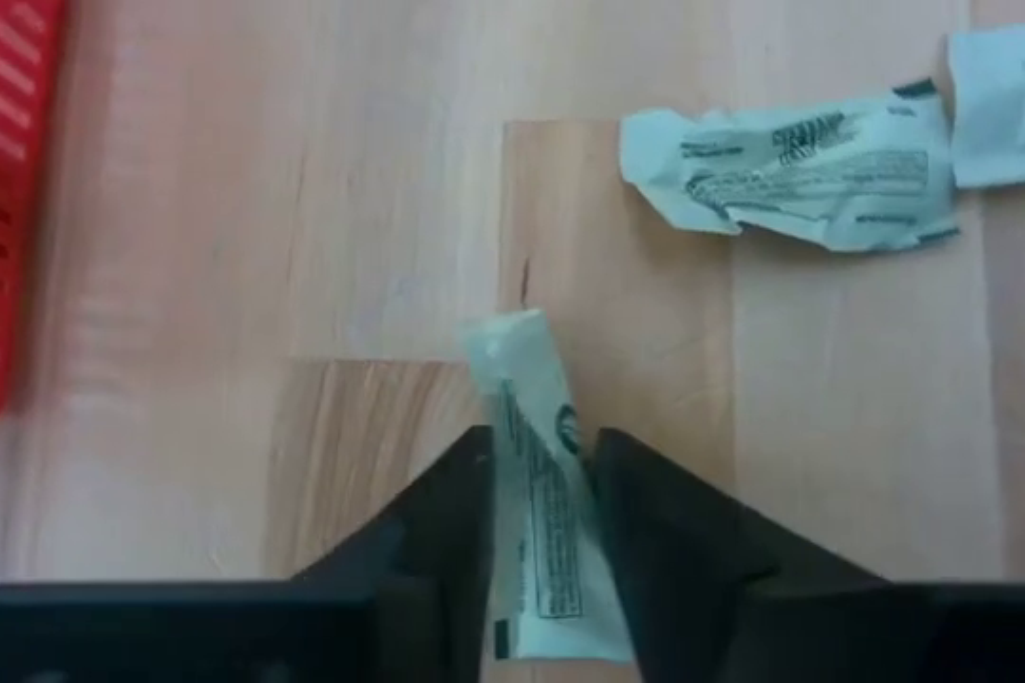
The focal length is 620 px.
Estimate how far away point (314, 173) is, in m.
0.124
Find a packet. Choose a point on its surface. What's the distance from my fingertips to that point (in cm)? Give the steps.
Where the fingertips would meet: at (548, 455), depth ≈ 11.0 cm
Packet: at (830, 171), depth ≈ 10.7 cm
Ahead = object depth − fingertip depth = 10.7 − 11.0 = -0.3 cm
Right of the fingertips ≈ 4.9 cm
Down from the fingertips ≈ -5.0 cm
Straight-line distance = √(ahead² + right² + down²) = √((-0.3)² + 4.9² + (-5.0)²) = 7.0 cm
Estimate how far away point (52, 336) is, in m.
0.126
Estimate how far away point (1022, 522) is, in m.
0.102
